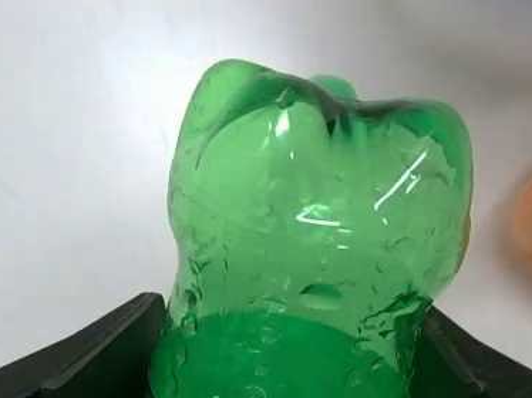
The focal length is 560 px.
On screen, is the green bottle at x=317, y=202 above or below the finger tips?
Above.
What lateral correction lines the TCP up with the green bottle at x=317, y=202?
0.9 centimeters to the right.
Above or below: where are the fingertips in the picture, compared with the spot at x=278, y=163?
Below.
